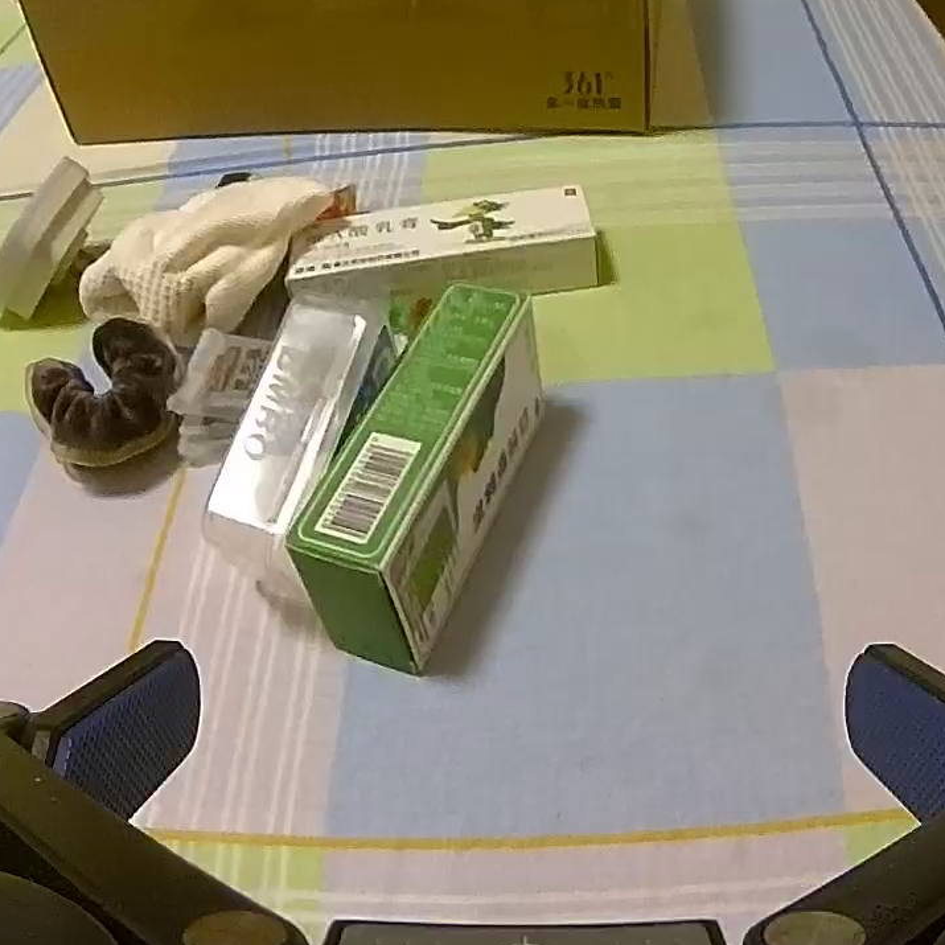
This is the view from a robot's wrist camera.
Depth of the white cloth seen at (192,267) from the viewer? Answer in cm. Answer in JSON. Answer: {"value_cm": 37.2}
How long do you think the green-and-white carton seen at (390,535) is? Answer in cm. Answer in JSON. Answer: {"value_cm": 12.9}
